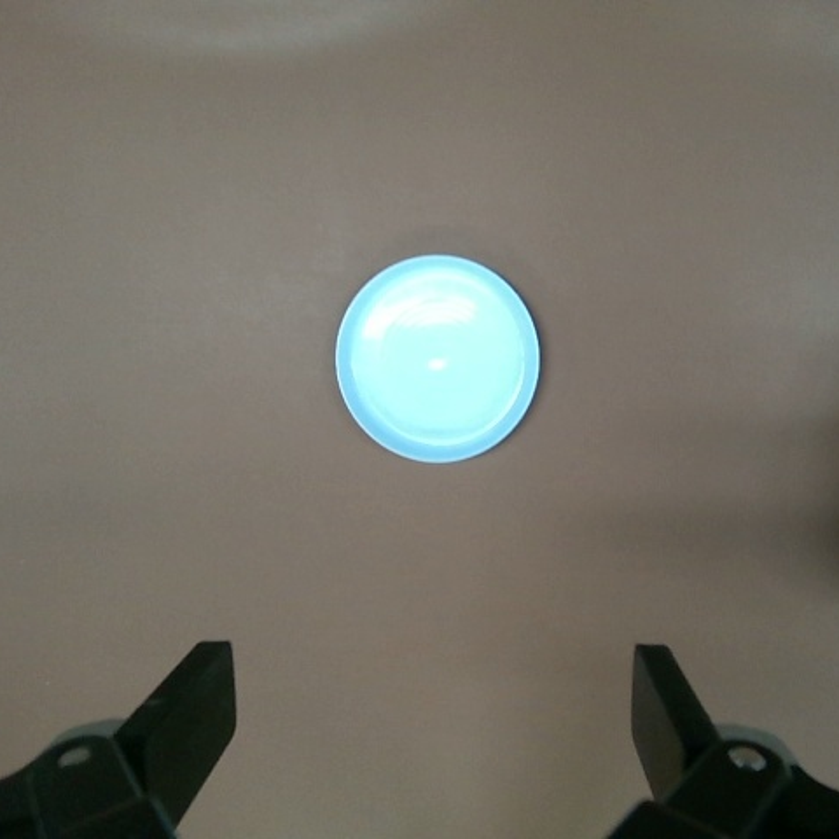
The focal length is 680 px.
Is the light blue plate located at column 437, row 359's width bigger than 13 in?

Nope

